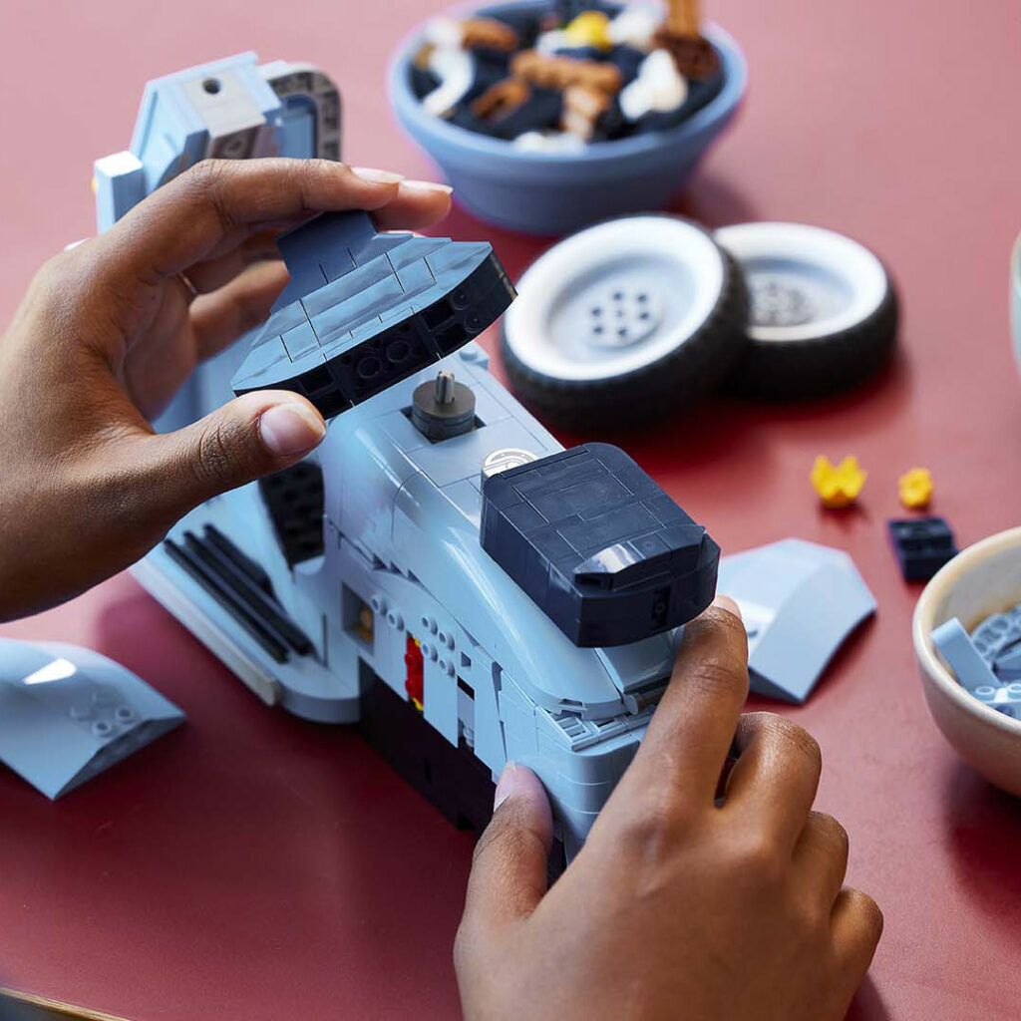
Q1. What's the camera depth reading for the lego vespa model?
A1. 0.540 m

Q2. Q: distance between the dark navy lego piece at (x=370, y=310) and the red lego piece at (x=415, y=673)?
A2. 0.091 m

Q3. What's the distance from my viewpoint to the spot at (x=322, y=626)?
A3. 0.603 m

